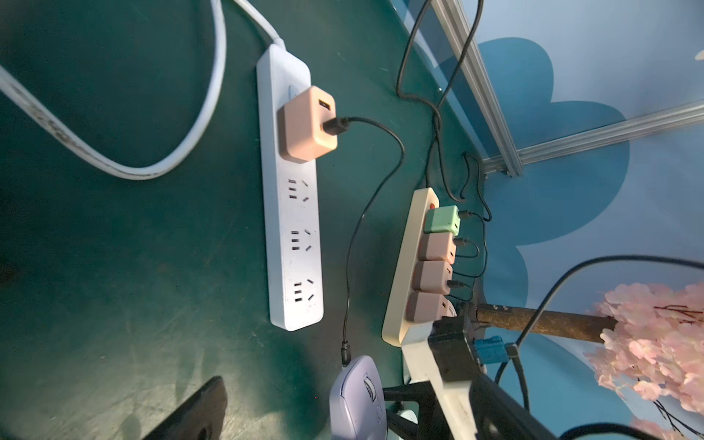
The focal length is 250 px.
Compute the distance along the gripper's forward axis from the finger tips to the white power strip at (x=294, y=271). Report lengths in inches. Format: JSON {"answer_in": 4.4}
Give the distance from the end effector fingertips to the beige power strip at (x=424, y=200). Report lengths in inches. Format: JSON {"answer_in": 13.6}
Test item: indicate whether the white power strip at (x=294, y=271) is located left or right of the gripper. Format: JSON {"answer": "left"}
